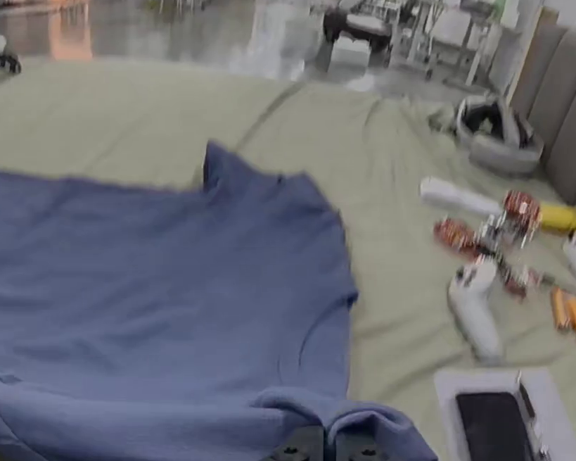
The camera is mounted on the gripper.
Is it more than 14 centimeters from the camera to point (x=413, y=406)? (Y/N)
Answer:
Y.
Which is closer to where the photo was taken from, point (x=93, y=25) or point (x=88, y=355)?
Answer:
Point (x=88, y=355).
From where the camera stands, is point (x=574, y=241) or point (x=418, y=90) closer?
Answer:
Point (x=574, y=241).
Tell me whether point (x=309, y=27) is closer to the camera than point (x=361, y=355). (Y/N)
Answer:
N.
